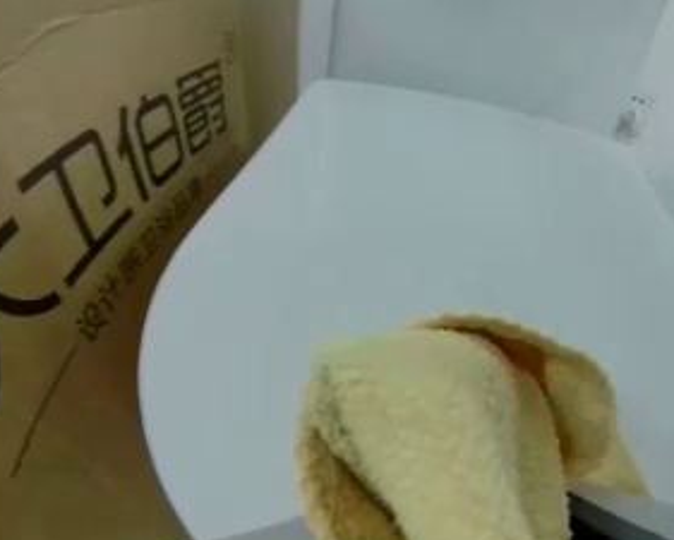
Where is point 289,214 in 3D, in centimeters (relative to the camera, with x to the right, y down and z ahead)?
(-2.9, -3.2, 22.9)

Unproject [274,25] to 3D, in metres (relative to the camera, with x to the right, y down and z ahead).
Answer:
(-0.105, -0.323, 0.478)

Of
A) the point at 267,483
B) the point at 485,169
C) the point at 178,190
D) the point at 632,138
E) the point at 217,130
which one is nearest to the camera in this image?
the point at 267,483

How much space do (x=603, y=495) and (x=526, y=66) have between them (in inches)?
16.72

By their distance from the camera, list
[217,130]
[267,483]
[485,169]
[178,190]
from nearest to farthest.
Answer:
1. [267,483]
2. [485,169]
3. [178,190]
4. [217,130]

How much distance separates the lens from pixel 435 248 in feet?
0.679

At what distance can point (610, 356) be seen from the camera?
0.146 meters

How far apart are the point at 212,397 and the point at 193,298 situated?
54 mm

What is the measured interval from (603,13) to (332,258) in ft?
1.280

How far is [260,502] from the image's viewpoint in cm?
11.6

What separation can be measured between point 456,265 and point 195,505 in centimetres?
16.4

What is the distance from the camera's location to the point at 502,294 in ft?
0.593

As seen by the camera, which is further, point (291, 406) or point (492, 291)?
point (492, 291)

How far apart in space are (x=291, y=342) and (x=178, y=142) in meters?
0.267

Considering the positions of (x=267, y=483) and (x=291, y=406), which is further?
(x=291, y=406)

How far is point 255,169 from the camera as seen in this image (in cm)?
26.3

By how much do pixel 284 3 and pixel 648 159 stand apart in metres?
0.701

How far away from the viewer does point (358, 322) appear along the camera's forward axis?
170 millimetres

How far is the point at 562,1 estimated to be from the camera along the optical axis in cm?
28.8

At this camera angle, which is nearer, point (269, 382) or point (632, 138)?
point (269, 382)

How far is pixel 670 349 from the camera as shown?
144 mm

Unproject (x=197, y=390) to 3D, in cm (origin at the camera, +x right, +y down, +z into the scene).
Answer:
(-5.6, 4.5, 14.7)

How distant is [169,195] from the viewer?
0.345 meters
